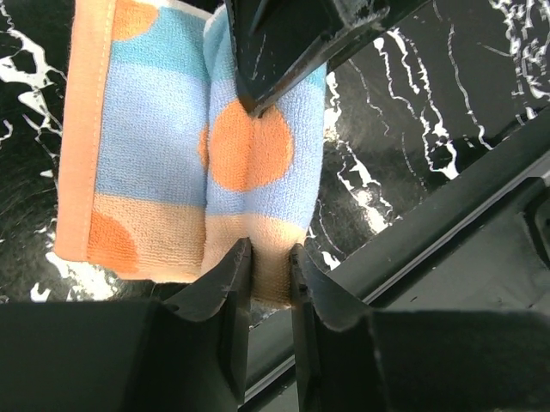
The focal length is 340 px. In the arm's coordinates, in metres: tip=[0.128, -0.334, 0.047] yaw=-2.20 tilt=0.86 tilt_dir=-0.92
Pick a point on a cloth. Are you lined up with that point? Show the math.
Cloth: at (170, 175)
Where the gripper would land if lowered straight down: (271, 252)
Gap right in the picture ≈ -0.043 m
Gap up in the picture ≈ 0.033 m
Picture right, in the arm's axes = (cos(yaw), sin(yaw)) = (cos(-2.20), sin(-2.20)) = (-0.589, -0.808)
Picture up, in the arm's axes = (-sin(yaw), cos(yaw)) = (0.808, -0.589)
Move = gap right · picture right + gap up · picture up = -0.043 · (-0.589, -0.808) + 0.033 · (0.808, -0.589) = (0.052, 0.015) m
Goal = tip + move = (0.128, -0.334) + (0.052, 0.015) = (0.180, -0.319) m
Length of the move = √(0.052² + 0.015²) = 0.054 m
Lined up (within 0.02 m)? 0.054 ≥ 0.02, so no
